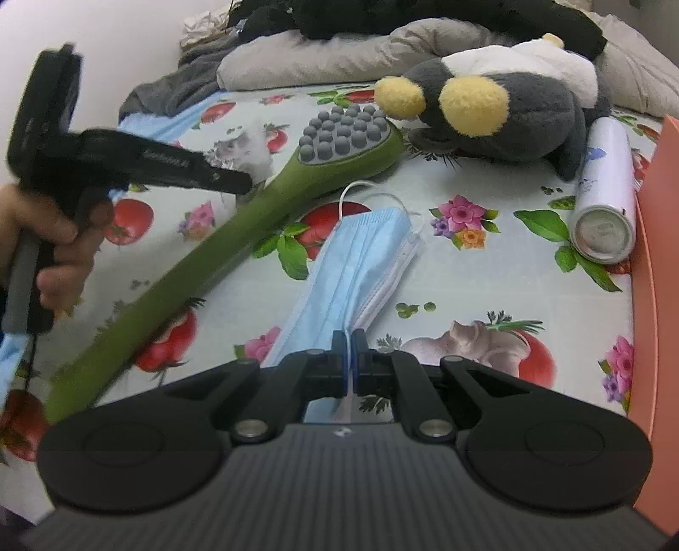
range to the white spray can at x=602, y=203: 17.0 centimetres
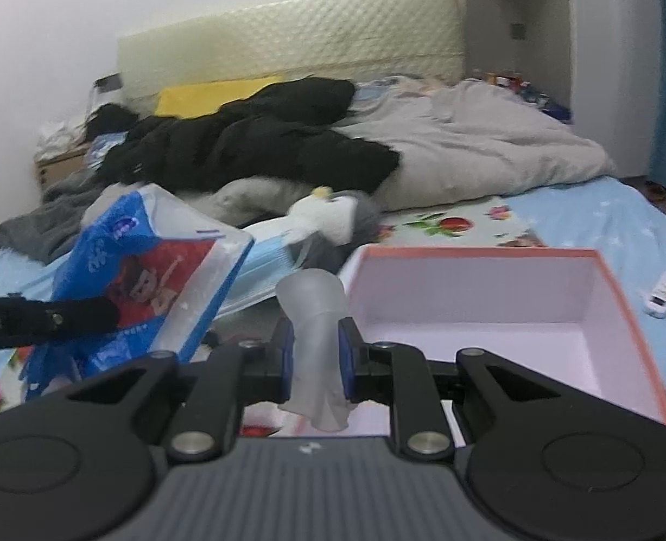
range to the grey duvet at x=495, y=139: 93.5 centimetres
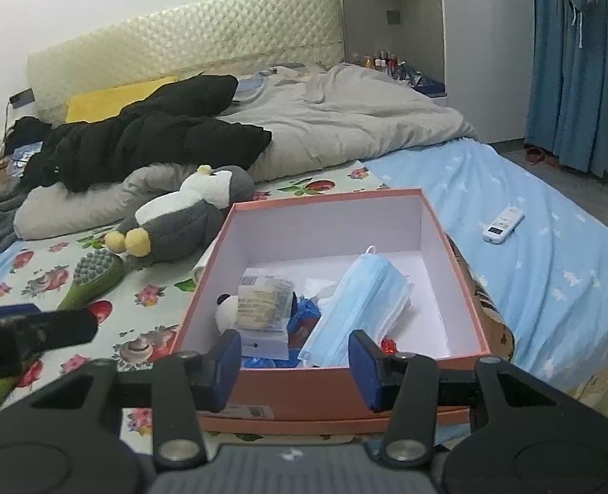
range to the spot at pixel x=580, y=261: 55.4 centimetres
